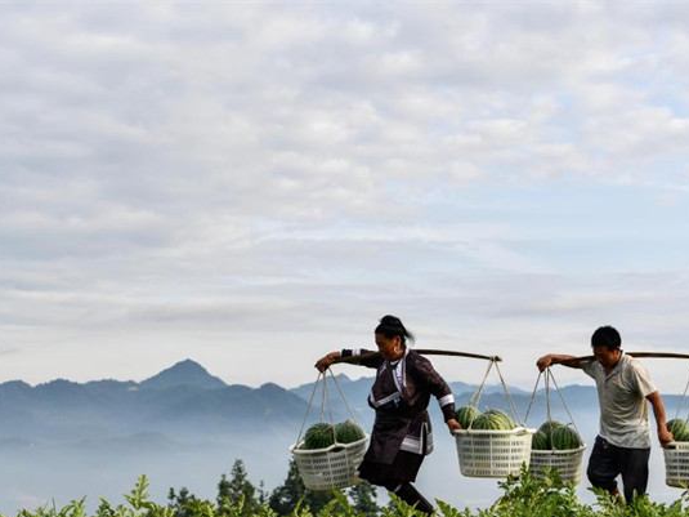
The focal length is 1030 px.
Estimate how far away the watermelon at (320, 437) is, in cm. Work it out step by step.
Edges: (302, 438), (334, 438)
True size ≈ 31.7 cm
Size in pixels = 334 − 302 = 32 px
Depth = focal length × true size ÷ size in pixels = 1030 × 31.7 ÷ 32 = 1020.3 cm
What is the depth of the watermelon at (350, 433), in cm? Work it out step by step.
Edges: (335, 432), (364, 432)
True size ≈ 28.4 cm
Size in pixels = 364 − 335 = 29 px
Depth = focal length × true size ÷ size in pixels = 1030 × 28.4 ÷ 29 = 1008.7 cm
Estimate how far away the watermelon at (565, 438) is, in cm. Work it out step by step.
Edges: (551, 441), (582, 441)
True size ≈ 31.1 cm
Size in pixels = 582 − 551 = 31 px
Depth = focal length × true size ÷ size in pixels = 1030 × 31.1 ÷ 31 = 1033.3 cm
